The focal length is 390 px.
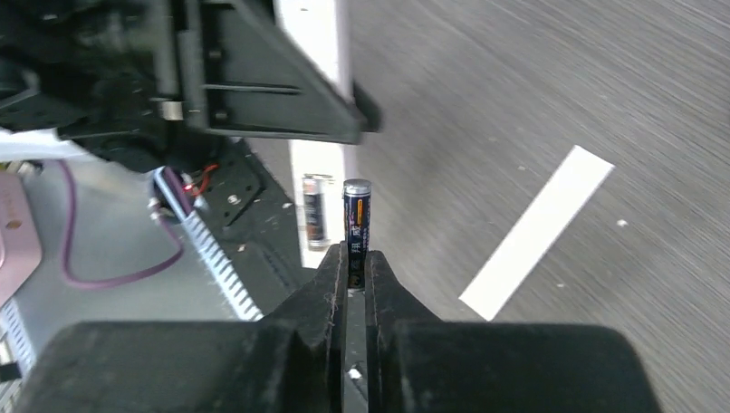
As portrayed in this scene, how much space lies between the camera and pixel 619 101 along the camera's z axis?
0.290 metres

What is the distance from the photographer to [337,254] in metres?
0.130

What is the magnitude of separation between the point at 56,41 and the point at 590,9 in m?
0.368

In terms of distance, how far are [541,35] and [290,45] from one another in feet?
0.763

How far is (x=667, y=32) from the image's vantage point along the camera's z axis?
11.12 inches

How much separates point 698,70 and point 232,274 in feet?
1.445

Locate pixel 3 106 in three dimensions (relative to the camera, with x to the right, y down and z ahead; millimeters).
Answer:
(-228, -63, 246)

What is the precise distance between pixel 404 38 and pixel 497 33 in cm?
8.5

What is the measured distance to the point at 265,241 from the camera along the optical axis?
1.349 feet

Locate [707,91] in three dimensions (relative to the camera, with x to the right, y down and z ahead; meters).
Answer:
(0.237, -0.079, 0.269)

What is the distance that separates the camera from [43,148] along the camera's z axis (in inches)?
13.09

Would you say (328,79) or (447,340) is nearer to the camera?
(447,340)

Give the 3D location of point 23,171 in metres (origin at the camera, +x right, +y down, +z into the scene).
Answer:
(-0.553, -0.056, 0.628)

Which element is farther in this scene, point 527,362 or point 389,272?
point 389,272

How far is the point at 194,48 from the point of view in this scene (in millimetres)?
185

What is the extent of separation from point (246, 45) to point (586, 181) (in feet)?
0.831

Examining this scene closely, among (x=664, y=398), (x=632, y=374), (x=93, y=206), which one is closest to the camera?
(x=632, y=374)

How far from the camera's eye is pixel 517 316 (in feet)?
0.994

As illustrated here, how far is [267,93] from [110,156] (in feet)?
0.767

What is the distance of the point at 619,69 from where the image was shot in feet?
0.960

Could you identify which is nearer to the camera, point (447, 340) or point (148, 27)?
point (447, 340)

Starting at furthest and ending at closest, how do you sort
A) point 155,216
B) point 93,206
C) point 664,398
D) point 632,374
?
point 93,206 → point 155,216 → point 664,398 → point 632,374

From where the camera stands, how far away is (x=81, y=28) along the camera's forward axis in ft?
0.724
